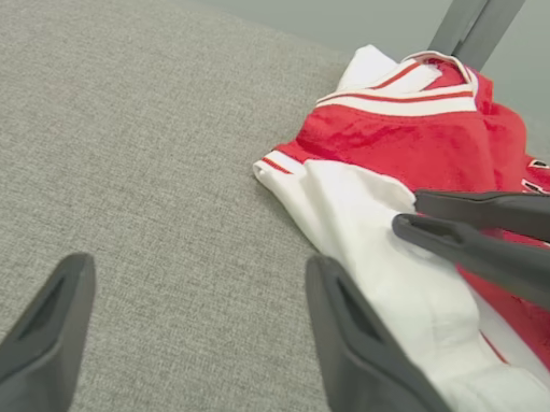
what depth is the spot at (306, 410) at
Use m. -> 0.179
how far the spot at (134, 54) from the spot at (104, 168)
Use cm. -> 11.6
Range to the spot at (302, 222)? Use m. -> 0.236
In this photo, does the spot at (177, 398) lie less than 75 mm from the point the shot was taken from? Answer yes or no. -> no
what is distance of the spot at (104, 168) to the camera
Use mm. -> 232
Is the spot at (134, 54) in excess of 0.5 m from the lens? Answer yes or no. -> no
